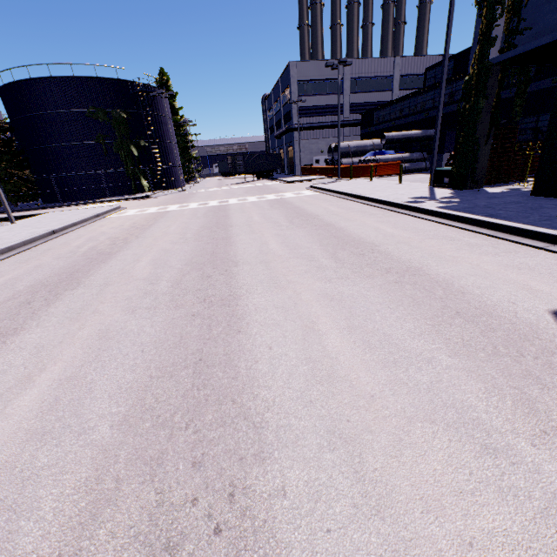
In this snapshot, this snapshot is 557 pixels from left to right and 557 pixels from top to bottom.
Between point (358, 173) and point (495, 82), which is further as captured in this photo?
point (358, 173)

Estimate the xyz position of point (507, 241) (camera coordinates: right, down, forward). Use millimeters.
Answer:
(5655, -912, 6867)

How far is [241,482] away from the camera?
218cm

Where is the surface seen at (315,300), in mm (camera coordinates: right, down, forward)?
(647, 388, 4871)

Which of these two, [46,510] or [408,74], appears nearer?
[46,510]

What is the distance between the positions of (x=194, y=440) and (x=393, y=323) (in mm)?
2964

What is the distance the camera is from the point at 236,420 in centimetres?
271

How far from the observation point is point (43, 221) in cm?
1664

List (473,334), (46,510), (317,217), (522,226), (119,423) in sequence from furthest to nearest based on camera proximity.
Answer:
(317,217) → (522,226) → (473,334) → (119,423) → (46,510)

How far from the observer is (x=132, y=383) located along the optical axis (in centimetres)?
333

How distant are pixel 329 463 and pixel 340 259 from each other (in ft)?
16.3

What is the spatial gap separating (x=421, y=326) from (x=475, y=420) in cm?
153

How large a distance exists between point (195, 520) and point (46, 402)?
7.83 feet

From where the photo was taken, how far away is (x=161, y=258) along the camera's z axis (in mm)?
8094

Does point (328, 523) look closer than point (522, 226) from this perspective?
Yes

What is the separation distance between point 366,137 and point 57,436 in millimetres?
45887

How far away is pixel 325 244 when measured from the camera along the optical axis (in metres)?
8.03

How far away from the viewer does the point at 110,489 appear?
221cm

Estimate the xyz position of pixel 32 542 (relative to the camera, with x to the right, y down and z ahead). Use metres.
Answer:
(-1.71, 1.83, 1.93)

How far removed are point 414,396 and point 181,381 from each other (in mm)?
2559

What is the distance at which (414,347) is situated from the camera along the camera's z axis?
3484 mm

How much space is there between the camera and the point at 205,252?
8.28 m

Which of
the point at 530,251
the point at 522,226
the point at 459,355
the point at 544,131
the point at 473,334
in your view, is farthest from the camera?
the point at 544,131
